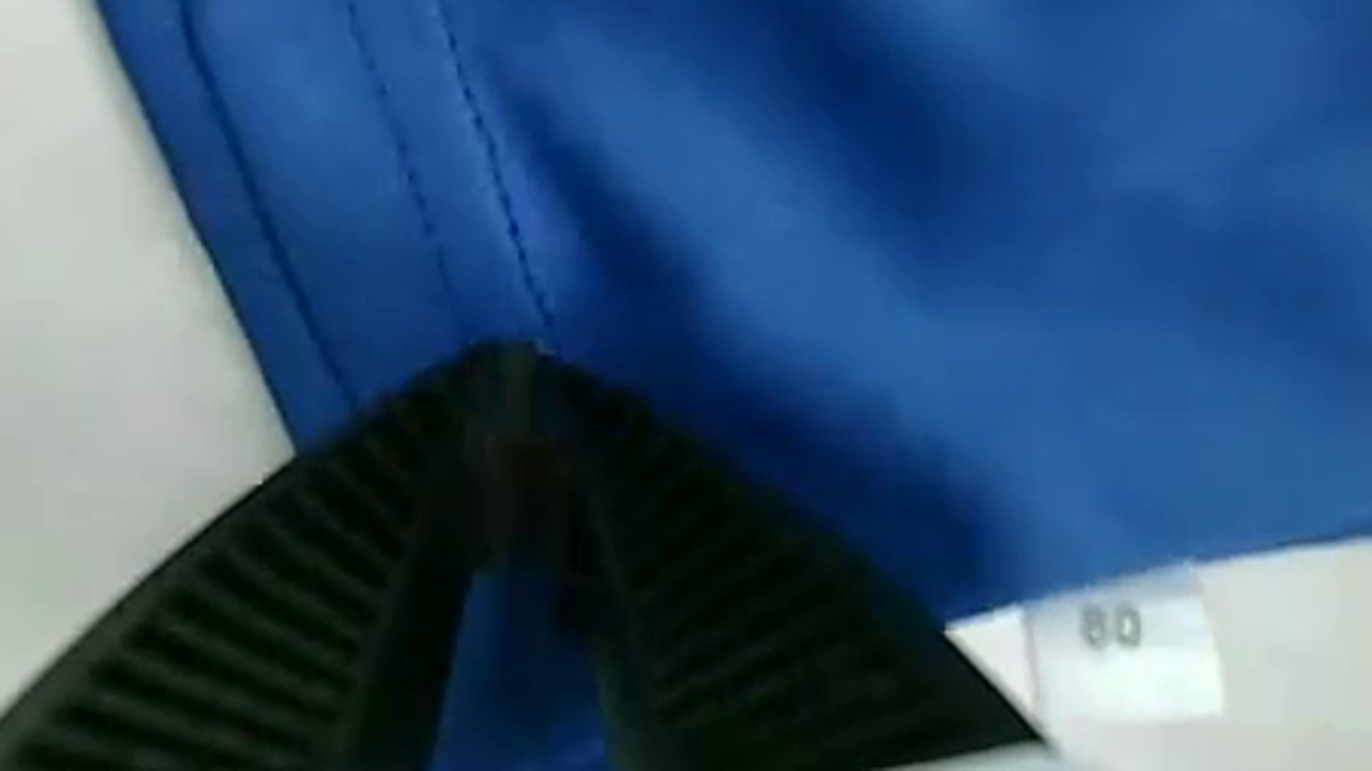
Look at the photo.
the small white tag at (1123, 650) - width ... 1.7 centimetres.
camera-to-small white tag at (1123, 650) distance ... 13.5 centimetres.
